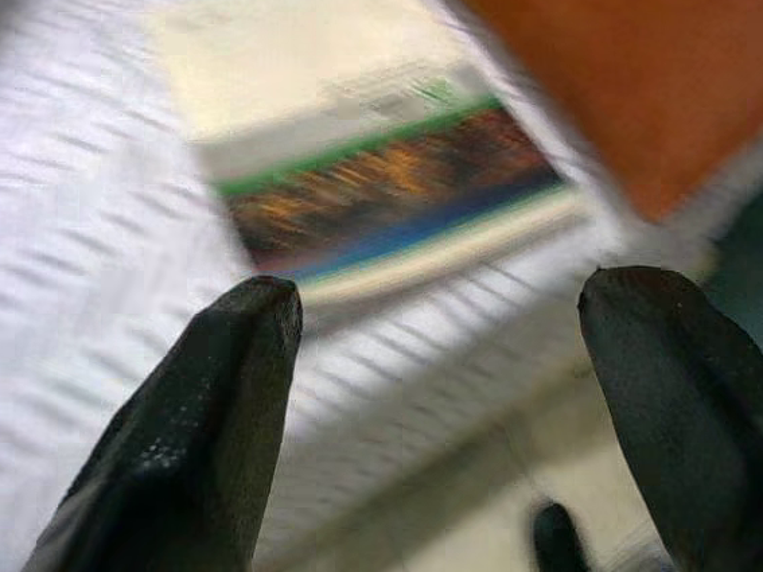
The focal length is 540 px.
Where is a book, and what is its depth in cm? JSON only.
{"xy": [368, 162], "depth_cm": 32.9}
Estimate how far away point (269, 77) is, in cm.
36.1
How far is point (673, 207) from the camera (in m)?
0.317
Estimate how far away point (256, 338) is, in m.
0.075
